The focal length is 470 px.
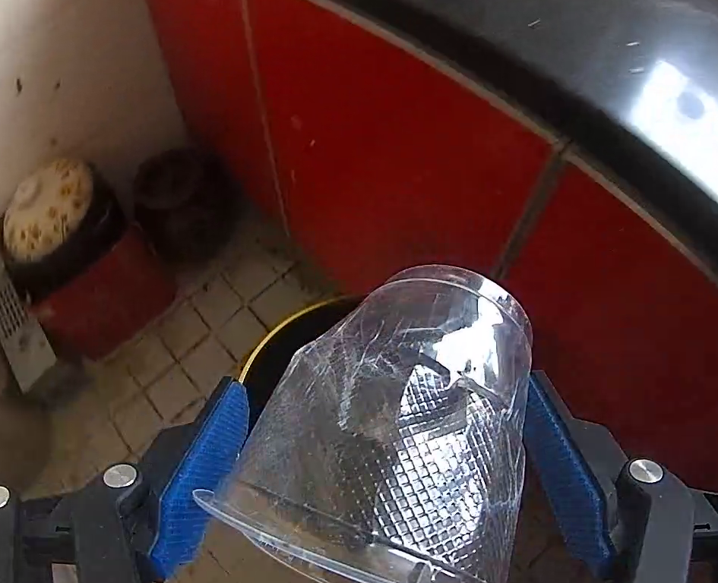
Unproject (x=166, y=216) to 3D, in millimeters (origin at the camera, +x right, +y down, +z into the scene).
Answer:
(-379, -142, 851)

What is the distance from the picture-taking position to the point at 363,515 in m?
0.076

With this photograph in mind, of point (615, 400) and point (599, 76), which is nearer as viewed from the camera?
point (599, 76)

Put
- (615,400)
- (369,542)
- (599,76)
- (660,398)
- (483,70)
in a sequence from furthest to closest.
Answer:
(615,400) → (660,398) → (483,70) → (599,76) → (369,542)

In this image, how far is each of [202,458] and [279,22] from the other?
0.444m

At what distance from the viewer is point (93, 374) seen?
88.6 centimetres

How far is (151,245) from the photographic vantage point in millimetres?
878

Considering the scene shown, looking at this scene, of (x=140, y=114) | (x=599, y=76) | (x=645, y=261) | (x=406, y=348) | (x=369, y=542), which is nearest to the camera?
(x=369, y=542)

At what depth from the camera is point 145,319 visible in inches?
36.32

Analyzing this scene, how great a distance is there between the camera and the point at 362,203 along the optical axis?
1.783 feet

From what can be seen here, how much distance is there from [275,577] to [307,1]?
86.6cm

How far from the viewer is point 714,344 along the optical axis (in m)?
0.250

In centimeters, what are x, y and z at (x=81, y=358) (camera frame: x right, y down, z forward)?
(-59.9, 15.3, 87.5)

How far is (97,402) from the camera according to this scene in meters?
0.860

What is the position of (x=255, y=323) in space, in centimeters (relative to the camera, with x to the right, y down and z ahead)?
(-21.4, 6.8, 94.9)

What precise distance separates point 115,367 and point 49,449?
0.250 meters

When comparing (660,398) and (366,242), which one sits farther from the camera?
(366,242)

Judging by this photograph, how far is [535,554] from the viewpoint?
0.732 metres

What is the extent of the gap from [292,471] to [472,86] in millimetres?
276

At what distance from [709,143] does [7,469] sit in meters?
1.117

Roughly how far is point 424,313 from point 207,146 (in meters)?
0.957

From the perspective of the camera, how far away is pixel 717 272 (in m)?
0.194

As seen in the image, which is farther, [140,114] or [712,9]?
[140,114]
